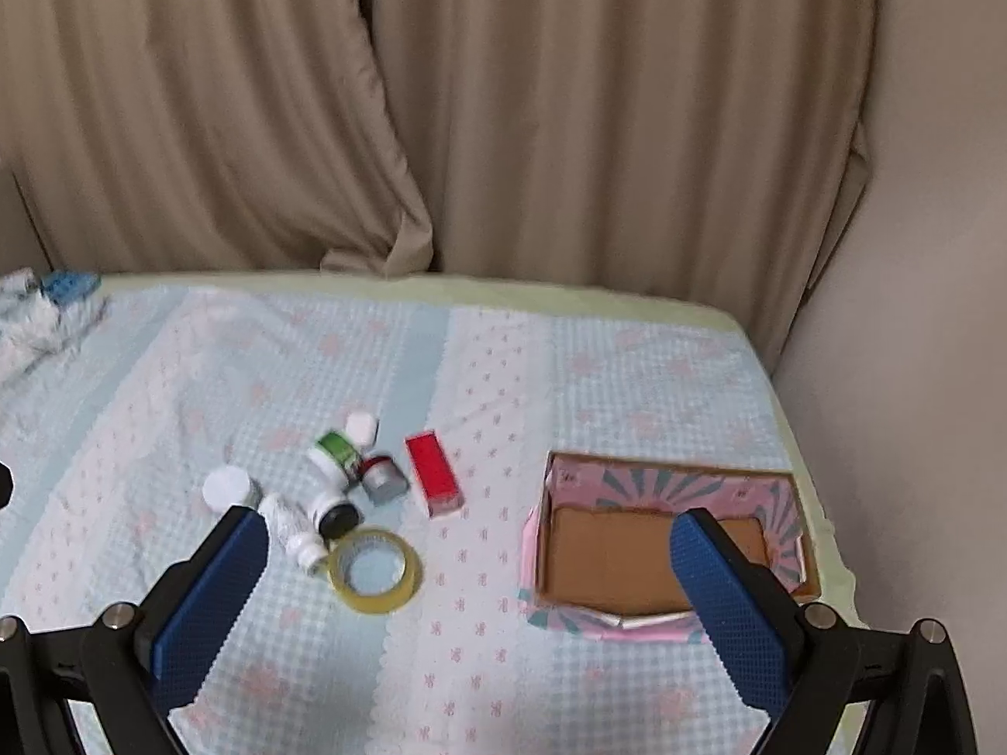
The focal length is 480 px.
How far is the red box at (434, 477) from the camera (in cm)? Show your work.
Real span ~ 11.0 cm
Edges: (419, 434), (448, 514)
Apparent span = sqrt((448 - 419)**2 + (514 - 434)**2) = 85 px
Depth = focal length * real span / apparent span = 480 * 11.0 / 85 = 62.1 cm
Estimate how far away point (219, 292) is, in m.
0.915
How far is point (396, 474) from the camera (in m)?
0.577
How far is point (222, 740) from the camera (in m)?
0.338
